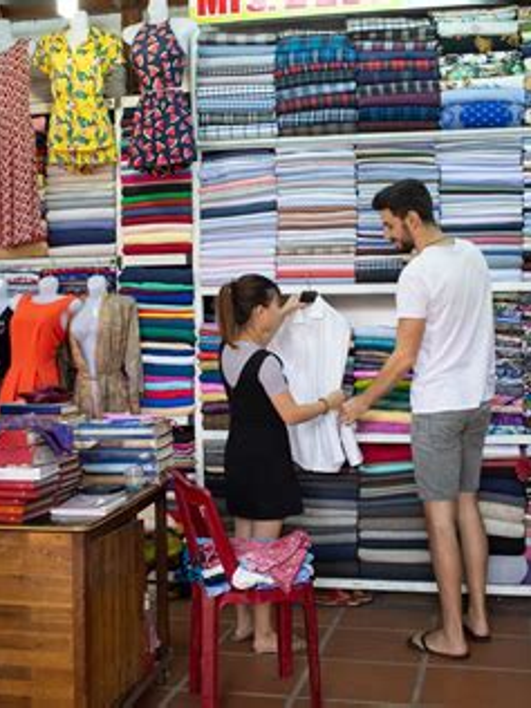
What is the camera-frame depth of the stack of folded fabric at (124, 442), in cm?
339.8
